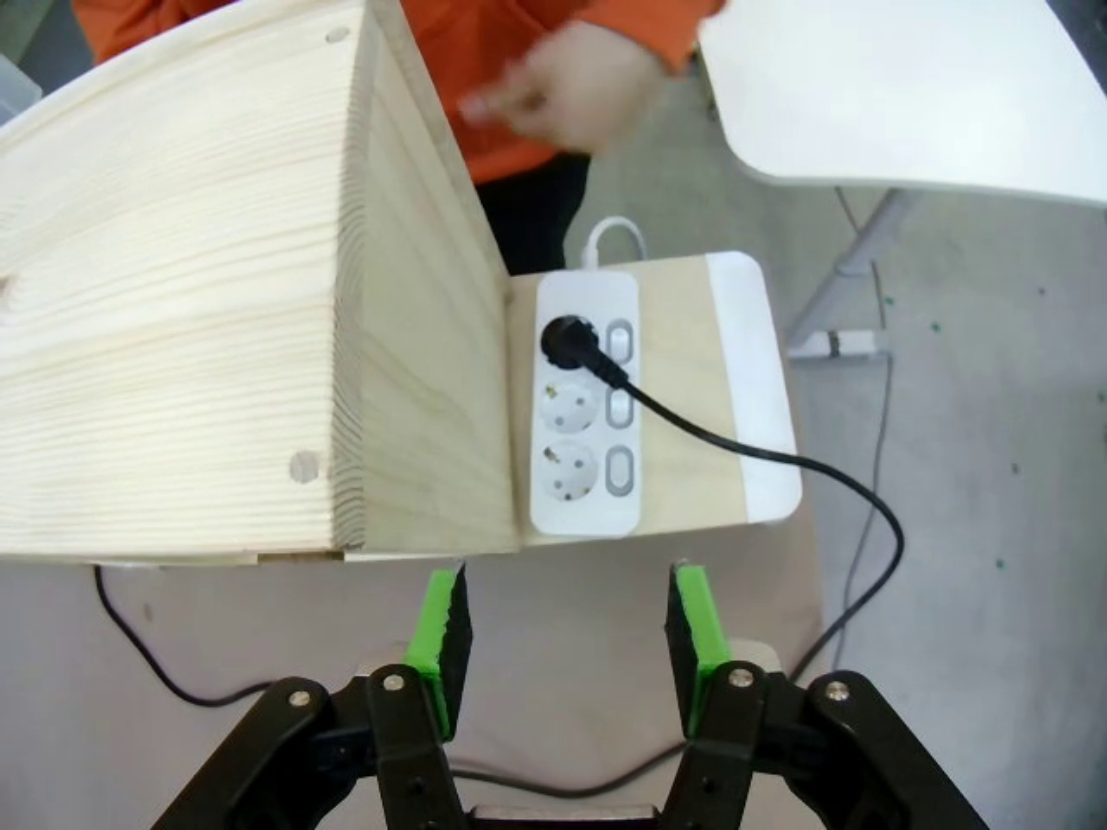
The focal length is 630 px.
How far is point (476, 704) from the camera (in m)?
0.452
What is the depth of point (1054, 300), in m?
1.348
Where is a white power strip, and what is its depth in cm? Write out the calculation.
Pixel: (585, 424)
Edge pixels: (585, 534), (590, 270)
Size in the image = √((590 − 585)² + (534 − 270)²) = 264 px
Physical size ≈ 17.7 cm
Depth = focal length × physical size ÷ size in the image = 630 × 17.7 ÷ 264 = 42.2 cm
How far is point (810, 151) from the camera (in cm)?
53.3
